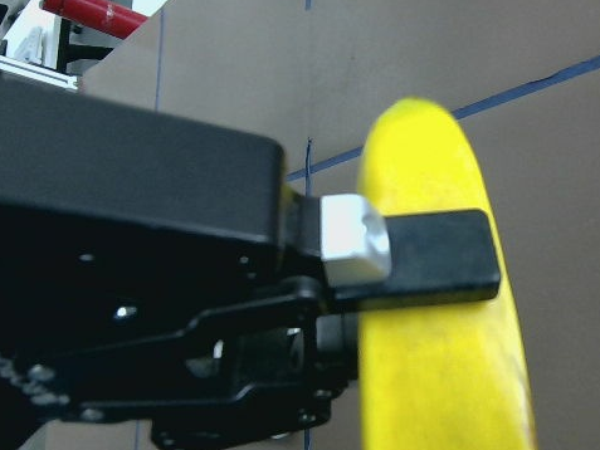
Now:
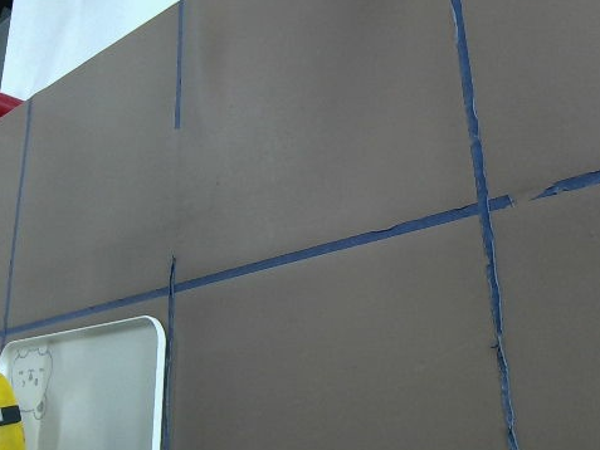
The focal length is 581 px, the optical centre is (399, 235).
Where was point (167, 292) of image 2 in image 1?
[303, 174]
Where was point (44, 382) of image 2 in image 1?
hidden
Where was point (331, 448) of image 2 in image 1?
hidden
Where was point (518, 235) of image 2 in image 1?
out of view
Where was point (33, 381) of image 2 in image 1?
hidden
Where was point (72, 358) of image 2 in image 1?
hidden
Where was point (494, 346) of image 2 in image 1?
out of view
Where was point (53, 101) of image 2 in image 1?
[184, 4]
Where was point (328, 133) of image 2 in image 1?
out of view
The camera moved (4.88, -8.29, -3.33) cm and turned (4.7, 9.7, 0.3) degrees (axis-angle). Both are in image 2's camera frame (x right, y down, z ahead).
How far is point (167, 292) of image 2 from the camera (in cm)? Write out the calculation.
Same point in image 1: (303, 174)
Lens distortion: small
With the camera's turn undone = (303, 174) rotated by (-4.7, -9.7, -0.3) degrees = (199, 221)
Disparity in y = 221 − 292 = -71 px
Pixels from centre = 221 − 235 = -14 px
Depth = (focal length × move down − pixels from centre × move ahead) ÷ disparity = (581 × (-8.29) − (-14) × (-3.33)) ÷ (-71) = (-4816.49 − 46.62) ÷ (-71) = -4863.11 ÷ (-71) = 68.5 cm
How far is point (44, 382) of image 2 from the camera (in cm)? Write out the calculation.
Same point in image 1: hidden, so can't triangulate
Depth ≈ 78.7 cm
